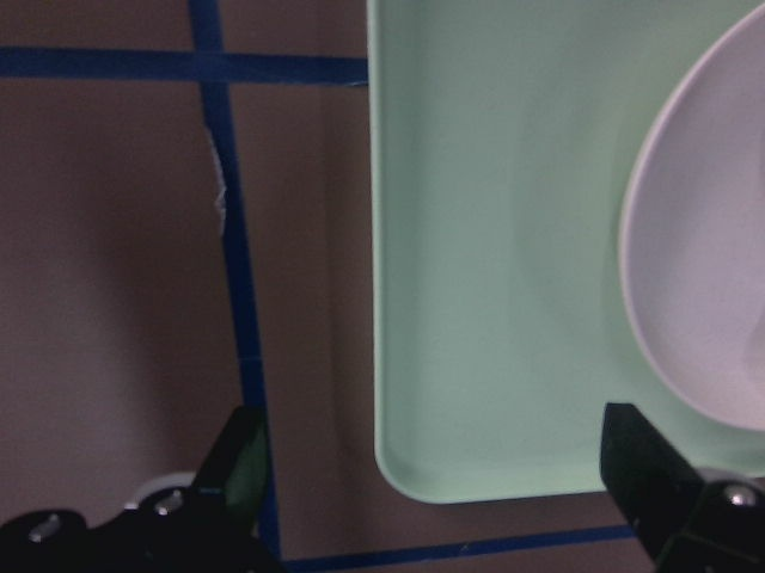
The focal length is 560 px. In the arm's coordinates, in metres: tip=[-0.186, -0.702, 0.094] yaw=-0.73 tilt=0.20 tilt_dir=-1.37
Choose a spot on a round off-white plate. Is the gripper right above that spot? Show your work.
Round off-white plate: pixel (691, 241)
Spot straight below the gripper: (391, 313)
Offset right in the image ≈ 0.132 m
Offset up in the image ≈ 0.025 m
Image right, in the arm's axes = (cos(yaw), sin(yaw)) = (cos(-0.73), sin(-0.73)) = (0.745, -0.667)
Image up, in the arm's axes = (-sin(yaw), cos(yaw)) = (0.667, 0.745)
Move = offset right × image right + offset up × image up = 0.132 × (0.745, -0.667) + 0.025 × (0.667, 0.745) = (0.115, -0.069) m
Goal = tip + move = (-0.186, -0.702) + (0.115, -0.069) = (-0.071, -0.771) m
Length of the move = √(0.115² + (-0.069)²) = 0.134 m
Lined up (within 0.02 m)? 0.134 ≥ 0.02, so no
